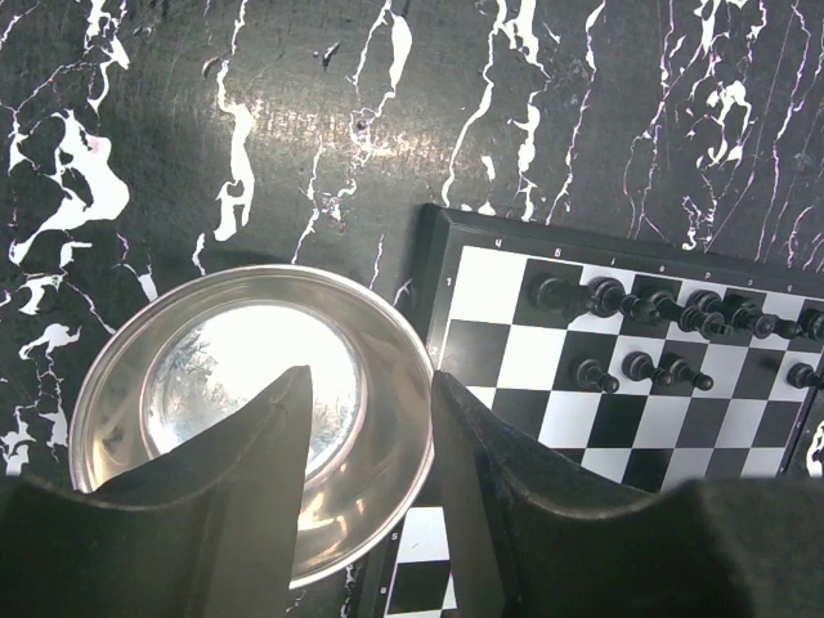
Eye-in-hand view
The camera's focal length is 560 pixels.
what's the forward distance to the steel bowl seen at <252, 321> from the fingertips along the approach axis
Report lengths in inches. The steel bowl seen at <252, 321>: 2.5 in.
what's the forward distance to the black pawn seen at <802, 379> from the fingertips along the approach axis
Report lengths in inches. The black pawn seen at <802, 379>: 3.9 in.
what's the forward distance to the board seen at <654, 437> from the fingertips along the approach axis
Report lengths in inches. The board seen at <654, 437>: 2.5 in.
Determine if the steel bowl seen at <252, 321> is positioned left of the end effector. yep
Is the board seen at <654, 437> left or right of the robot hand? Going by the photo, right.
